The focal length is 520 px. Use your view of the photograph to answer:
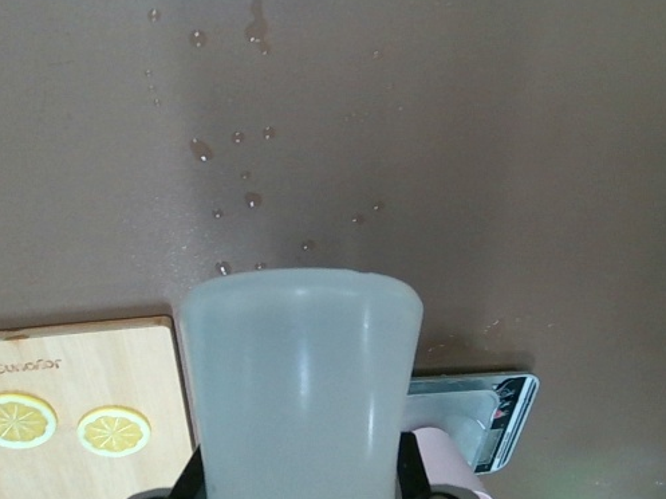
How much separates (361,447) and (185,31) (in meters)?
0.290

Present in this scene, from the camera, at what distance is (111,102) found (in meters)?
0.337

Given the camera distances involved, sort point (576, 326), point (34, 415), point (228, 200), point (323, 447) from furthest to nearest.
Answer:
point (576, 326)
point (34, 415)
point (228, 200)
point (323, 447)

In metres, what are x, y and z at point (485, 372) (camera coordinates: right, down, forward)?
(0.152, 0.122, 0.510)

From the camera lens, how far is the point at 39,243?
0.372 m

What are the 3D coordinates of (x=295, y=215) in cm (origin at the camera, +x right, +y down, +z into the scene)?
(-2.8, -2.6, 39.9)

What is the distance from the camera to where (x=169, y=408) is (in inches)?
17.50

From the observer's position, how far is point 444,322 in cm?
48.3

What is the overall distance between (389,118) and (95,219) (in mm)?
222

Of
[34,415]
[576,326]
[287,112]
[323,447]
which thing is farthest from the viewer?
[576,326]

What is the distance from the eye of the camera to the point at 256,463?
120 mm

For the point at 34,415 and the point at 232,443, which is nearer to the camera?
the point at 232,443

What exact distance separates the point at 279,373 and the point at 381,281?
0.033 m

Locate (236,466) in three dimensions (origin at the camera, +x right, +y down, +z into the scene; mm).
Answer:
(-23, 52, 122)

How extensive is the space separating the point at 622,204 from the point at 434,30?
0.241m

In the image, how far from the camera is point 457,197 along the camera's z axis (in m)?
0.420

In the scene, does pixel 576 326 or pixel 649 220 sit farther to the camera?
pixel 576 326

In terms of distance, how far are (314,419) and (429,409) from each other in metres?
0.389

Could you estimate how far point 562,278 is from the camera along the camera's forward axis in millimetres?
483

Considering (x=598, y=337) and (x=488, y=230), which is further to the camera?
(x=598, y=337)

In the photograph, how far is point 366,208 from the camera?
0.408 metres

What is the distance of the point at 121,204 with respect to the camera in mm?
370

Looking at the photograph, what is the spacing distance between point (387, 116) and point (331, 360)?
0.284 meters
